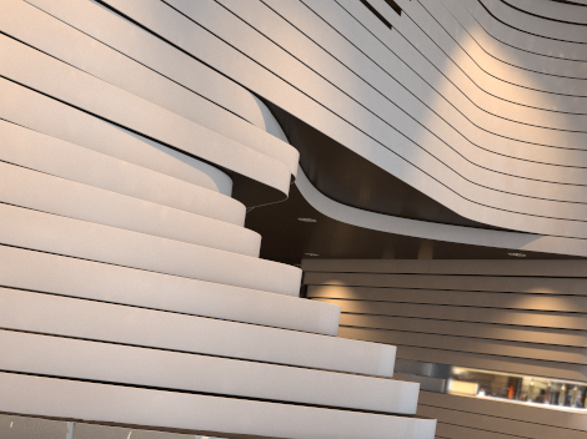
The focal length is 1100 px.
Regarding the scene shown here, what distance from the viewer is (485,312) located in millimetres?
13091

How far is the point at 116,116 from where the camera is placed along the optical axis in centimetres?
556

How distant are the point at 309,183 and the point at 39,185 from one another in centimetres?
526

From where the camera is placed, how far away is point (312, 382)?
17.9ft

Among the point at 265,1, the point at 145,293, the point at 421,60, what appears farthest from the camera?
the point at 421,60

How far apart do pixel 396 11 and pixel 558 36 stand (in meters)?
3.28

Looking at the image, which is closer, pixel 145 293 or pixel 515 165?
pixel 145 293

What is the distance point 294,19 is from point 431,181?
10.4ft

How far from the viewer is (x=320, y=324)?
5.85 metres

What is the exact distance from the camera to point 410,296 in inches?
555

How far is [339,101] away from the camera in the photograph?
8108 millimetres

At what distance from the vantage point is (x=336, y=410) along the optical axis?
5.37 metres

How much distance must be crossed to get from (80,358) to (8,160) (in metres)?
0.92

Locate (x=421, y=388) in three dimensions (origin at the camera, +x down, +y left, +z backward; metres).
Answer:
(2.17, -1.64, -14.10)

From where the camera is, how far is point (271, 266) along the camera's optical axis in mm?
5885

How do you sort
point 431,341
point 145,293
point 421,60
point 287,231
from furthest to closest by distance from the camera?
point 431,341, point 287,231, point 421,60, point 145,293

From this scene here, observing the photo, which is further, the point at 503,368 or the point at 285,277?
the point at 503,368

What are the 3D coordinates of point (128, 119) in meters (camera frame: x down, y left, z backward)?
(-0.50, 0.84, -5.64)

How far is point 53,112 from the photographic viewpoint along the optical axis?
5.13 metres

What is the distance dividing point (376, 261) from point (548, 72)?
3832 millimetres

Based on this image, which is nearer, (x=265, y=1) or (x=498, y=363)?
(x=265, y=1)

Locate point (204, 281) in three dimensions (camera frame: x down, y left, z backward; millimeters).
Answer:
(300, 435, -5365)

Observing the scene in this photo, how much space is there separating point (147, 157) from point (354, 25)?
2882 mm
